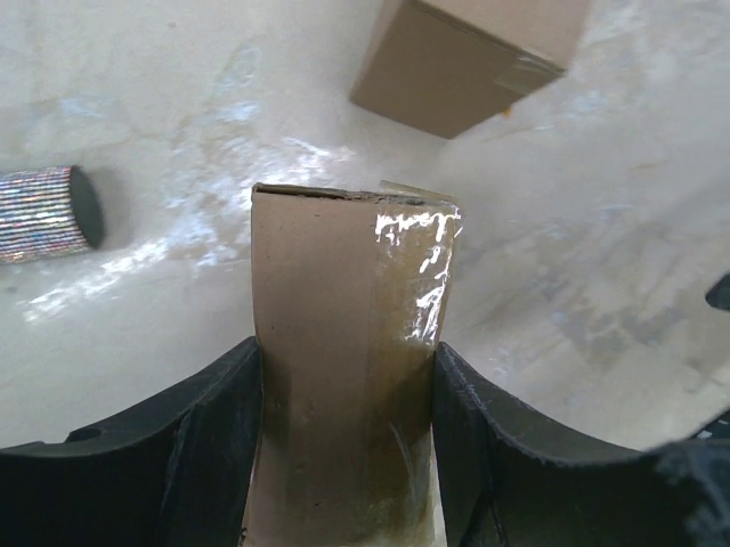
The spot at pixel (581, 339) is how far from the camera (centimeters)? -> 27.2 cm
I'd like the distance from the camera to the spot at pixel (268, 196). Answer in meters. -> 0.129 m
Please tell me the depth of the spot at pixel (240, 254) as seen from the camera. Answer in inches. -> 9.0 in
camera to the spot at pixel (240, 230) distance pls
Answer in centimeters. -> 22.9 cm
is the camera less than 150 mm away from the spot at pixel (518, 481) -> Yes
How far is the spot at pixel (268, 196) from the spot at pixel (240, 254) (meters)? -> 0.108 m
